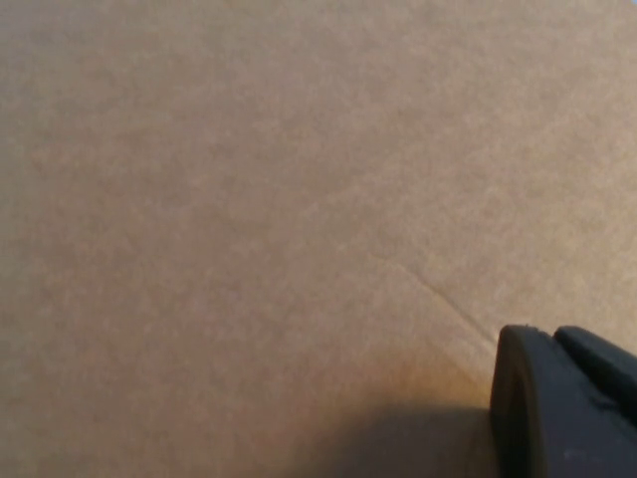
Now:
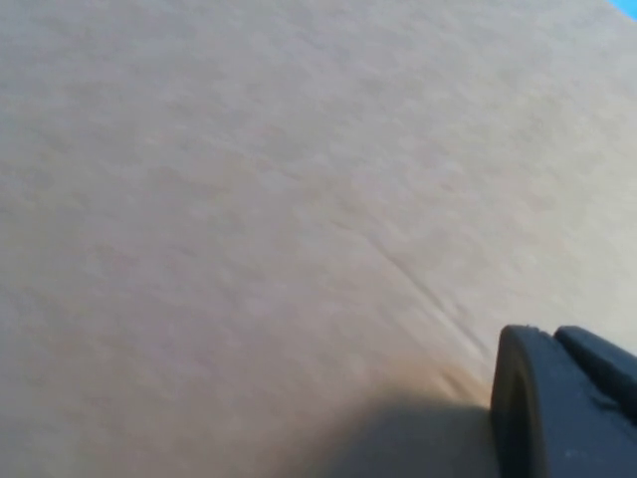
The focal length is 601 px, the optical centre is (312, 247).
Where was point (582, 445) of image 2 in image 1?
on the gripper
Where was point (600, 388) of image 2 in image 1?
on the gripper
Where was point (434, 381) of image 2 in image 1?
hidden
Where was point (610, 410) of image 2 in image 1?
on the gripper
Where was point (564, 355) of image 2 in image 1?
on the gripper
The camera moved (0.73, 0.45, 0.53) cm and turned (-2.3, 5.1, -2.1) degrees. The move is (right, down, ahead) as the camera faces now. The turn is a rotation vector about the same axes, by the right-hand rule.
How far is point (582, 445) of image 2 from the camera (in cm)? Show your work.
Match in image 1: it moves with the camera, so can't triangulate
Estimated depth: about 7.6 cm
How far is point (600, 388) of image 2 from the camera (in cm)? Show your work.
Match in image 1: it moves with the camera, so can't triangulate
Estimated depth: about 9.3 cm
